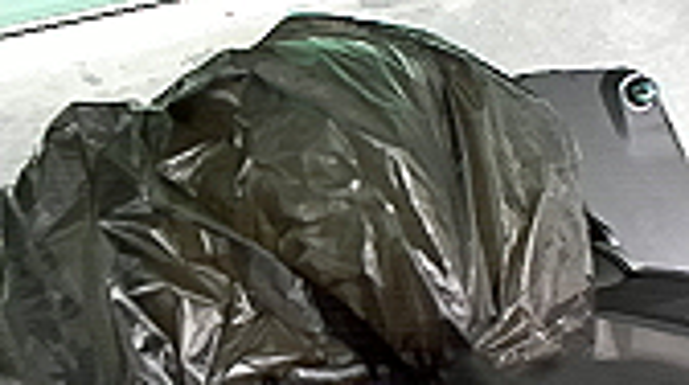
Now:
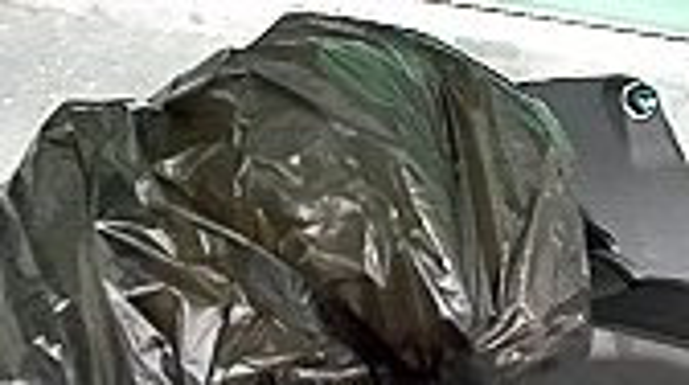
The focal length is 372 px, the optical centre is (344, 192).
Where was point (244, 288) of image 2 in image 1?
moved
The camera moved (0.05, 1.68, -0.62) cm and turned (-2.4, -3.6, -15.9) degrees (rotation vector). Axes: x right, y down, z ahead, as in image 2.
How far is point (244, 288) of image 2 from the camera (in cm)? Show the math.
Match in image 1: it moved, so can't triangulate
Depth by eye ≈ 12.7 cm
